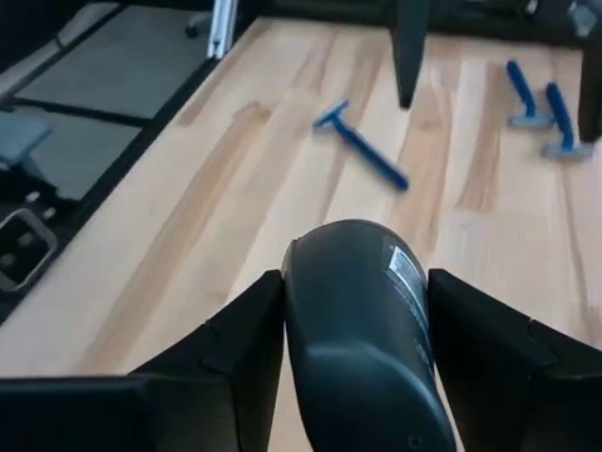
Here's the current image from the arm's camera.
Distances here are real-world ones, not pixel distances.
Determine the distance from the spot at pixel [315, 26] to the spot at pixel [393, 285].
Around 51.7cm, point to point.
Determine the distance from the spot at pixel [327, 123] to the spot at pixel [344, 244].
Around 31.8cm, point to point.
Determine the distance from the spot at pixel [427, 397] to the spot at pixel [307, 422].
Around 2.2cm, point to point.
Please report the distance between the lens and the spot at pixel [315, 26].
Depth: 52.6cm.
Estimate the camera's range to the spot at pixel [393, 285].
It's 8.5cm away.
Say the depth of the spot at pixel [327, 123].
Estimated at 39.7cm.
